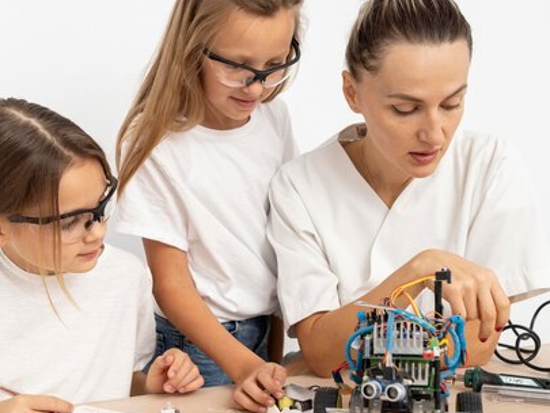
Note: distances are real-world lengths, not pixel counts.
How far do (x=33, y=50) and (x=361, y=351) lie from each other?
1.43m

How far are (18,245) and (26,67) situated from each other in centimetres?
91

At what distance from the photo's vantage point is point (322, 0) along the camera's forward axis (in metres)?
2.66

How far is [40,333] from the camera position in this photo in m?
1.62

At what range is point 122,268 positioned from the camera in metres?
1.74

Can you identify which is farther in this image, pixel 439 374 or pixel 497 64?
pixel 497 64

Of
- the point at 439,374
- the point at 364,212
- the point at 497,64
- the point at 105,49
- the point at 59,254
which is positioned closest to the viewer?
the point at 439,374

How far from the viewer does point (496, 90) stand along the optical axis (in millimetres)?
2902

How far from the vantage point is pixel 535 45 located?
9.79ft

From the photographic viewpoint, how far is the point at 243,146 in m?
1.93

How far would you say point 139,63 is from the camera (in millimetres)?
2417

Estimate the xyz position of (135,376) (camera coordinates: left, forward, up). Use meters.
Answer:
(0.28, 1.77, -0.34)

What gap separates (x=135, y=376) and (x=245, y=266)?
1.05 feet

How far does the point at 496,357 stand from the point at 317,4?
132cm

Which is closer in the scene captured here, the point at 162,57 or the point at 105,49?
the point at 162,57

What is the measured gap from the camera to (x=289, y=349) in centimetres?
267

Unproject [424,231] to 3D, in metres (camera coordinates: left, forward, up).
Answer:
(-0.29, 1.76, -0.05)

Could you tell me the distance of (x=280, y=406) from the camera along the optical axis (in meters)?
1.37

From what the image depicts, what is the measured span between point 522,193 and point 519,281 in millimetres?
171

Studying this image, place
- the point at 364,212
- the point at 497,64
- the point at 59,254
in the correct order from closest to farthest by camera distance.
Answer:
the point at 59,254 → the point at 364,212 → the point at 497,64

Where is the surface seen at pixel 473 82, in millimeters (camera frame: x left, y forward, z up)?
(-625, 2855, 392)

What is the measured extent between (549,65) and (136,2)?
1.41 m

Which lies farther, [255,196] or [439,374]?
[255,196]
